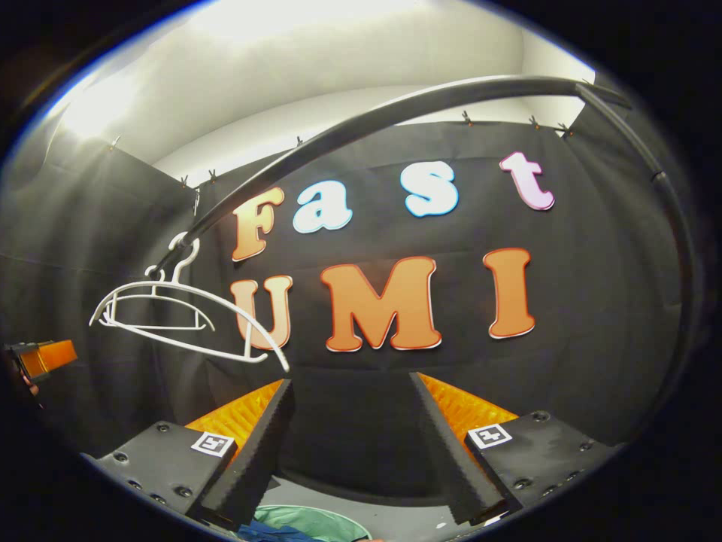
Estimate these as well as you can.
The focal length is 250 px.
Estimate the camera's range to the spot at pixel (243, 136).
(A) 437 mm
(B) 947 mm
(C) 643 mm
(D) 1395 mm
D

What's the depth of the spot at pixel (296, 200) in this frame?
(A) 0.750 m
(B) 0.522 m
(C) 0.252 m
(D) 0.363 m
A

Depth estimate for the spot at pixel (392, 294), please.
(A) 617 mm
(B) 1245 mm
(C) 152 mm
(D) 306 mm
A

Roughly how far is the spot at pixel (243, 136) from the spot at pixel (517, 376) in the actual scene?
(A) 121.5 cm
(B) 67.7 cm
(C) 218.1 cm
C

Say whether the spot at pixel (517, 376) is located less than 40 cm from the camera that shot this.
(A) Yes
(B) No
B

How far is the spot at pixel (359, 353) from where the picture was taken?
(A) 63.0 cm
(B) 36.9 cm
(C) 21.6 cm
A

